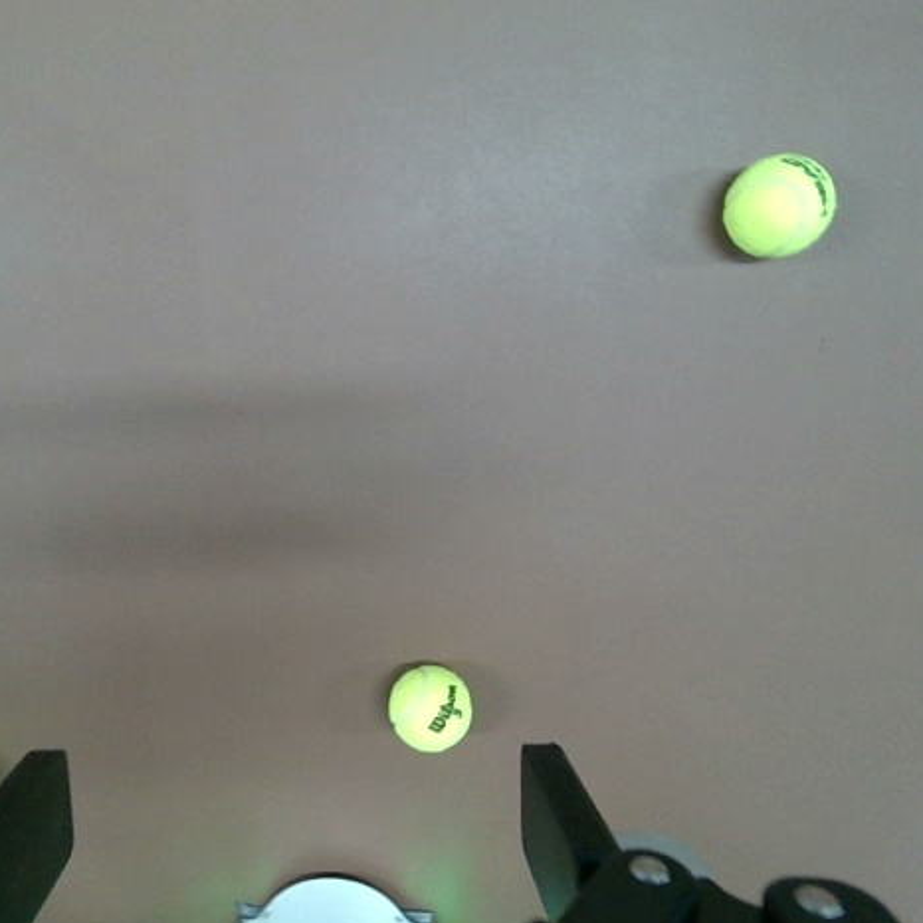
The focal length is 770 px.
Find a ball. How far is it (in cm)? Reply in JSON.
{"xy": [430, 708], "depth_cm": 60.3}
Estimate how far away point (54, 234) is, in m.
0.586
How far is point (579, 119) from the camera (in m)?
0.539
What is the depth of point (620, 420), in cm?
59.2
